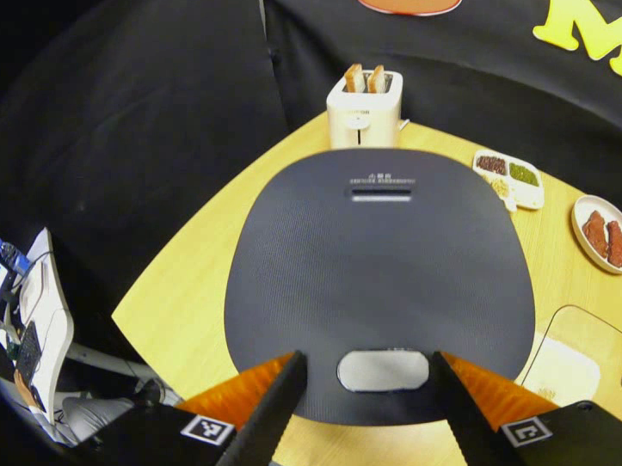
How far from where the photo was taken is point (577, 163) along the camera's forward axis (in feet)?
1.403

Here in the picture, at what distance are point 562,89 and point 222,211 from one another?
76.1 cm

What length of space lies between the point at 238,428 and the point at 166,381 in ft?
0.978

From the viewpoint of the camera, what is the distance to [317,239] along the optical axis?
0.584 feet

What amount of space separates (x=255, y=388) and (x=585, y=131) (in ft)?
2.586

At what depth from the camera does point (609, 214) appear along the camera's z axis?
288 millimetres

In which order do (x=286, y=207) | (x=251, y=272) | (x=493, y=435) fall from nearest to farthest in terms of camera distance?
(x=493, y=435) < (x=251, y=272) < (x=286, y=207)

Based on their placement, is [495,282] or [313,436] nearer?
[495,282]

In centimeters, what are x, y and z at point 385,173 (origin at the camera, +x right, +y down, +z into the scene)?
(5.7, -5.5, 20.7)

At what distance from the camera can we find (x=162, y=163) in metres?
0.686

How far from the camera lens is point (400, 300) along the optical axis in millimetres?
141

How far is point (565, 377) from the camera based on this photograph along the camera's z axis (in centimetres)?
17.4

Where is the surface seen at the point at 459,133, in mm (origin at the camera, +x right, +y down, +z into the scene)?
(362, -302, 589)

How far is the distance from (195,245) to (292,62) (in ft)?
2.164

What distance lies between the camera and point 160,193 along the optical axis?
0.734 m

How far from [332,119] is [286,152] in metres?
0.151

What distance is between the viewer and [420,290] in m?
0.141

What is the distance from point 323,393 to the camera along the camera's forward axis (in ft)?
0.399

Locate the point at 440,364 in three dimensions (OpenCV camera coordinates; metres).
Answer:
(0.061, 0.075, 0.111)

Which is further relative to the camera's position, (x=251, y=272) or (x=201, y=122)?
(x=201, y=122)

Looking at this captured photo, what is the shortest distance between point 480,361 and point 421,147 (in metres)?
0.472

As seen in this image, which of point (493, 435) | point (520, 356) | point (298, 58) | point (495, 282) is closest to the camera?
point (493, 435)

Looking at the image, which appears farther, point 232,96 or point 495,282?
point 232,96
